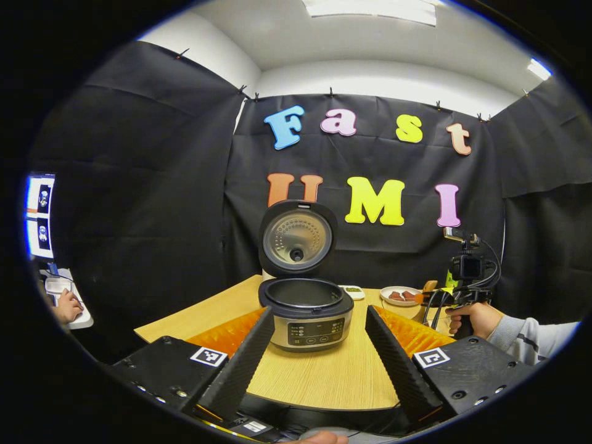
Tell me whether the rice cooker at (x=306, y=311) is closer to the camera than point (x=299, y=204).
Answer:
yes
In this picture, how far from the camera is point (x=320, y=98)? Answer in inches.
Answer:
42.0 in
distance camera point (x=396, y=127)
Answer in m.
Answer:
0.967 m
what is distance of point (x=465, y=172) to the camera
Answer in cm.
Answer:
84.9 cm
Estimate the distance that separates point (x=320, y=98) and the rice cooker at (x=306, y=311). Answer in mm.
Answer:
1345 mm
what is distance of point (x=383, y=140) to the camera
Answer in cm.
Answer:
98.1 cm
